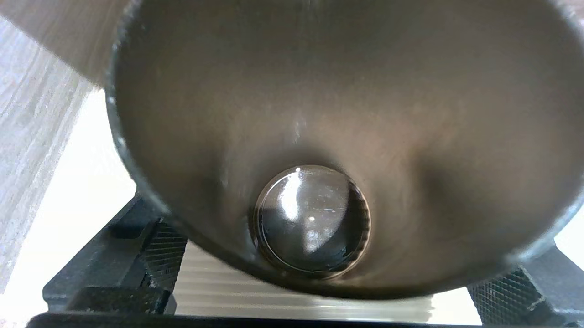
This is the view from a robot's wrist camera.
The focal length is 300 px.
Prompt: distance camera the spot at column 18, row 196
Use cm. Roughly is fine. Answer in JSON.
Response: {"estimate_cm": 16}

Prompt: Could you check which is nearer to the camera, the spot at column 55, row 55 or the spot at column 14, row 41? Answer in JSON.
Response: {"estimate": "spot at column 14, row 41"}

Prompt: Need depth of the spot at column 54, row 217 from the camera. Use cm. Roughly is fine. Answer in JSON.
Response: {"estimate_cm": 17}

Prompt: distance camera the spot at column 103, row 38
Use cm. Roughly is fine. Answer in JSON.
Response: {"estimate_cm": 23}

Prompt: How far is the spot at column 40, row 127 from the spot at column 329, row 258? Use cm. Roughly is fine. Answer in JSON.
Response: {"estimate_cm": 18}

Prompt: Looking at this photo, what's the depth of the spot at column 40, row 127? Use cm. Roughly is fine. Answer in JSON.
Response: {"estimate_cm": 17}

